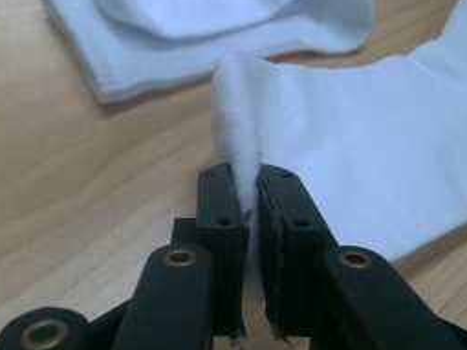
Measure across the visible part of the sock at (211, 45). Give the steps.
True span ≈ 13.3 cm
Edges: (72, 45), (358, 45)
Apparent span = 358 − 72 = 286 px
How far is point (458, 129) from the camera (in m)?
0.171
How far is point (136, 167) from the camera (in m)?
0.151
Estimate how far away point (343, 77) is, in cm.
18.0
